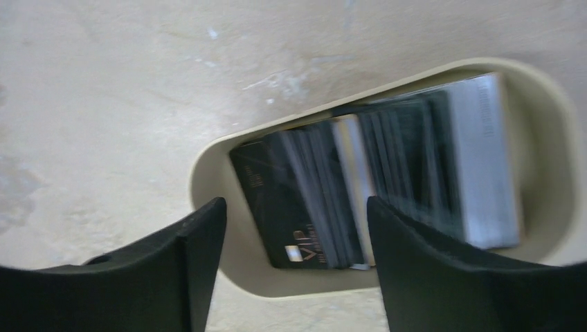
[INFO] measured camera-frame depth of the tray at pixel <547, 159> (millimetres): 153
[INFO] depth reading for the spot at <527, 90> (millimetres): 146
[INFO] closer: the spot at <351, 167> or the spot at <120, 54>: spot at <351, 167>
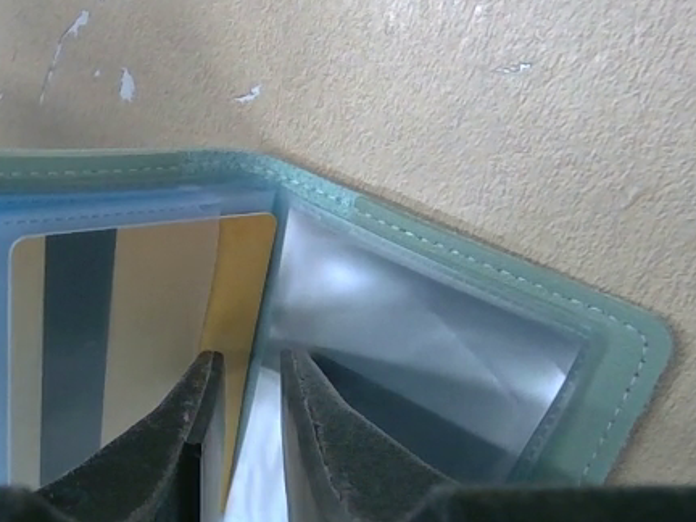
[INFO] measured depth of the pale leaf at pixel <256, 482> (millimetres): 166
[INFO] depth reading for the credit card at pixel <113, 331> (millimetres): 127
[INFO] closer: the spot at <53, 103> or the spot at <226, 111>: spot at <226, 111>
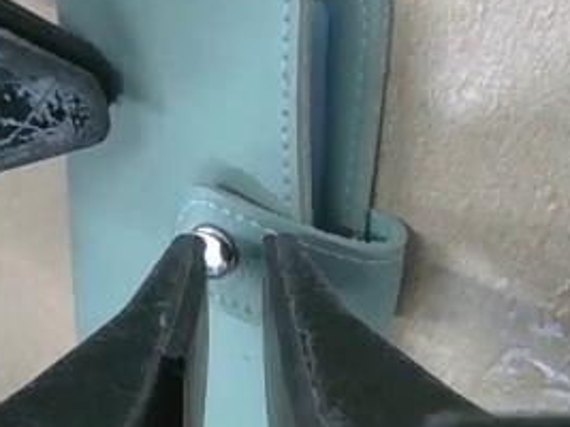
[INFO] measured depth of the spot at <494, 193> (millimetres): 146
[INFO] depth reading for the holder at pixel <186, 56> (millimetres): 159
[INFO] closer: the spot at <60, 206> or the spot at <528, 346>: spot at <528, 346>
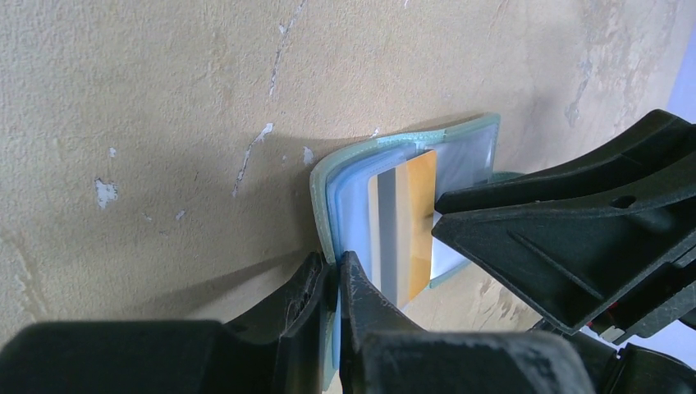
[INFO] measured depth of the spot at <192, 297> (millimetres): 132
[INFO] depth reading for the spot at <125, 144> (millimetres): 104
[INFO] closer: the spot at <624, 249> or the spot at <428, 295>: spot at <624, 249>
